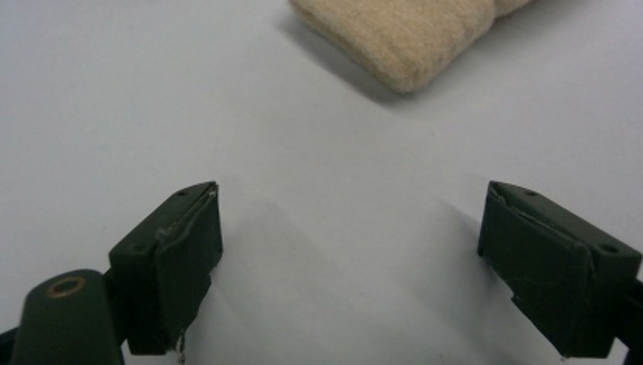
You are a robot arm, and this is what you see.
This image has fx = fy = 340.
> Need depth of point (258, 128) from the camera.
125 millimetres from the camera.
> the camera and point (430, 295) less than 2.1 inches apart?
no
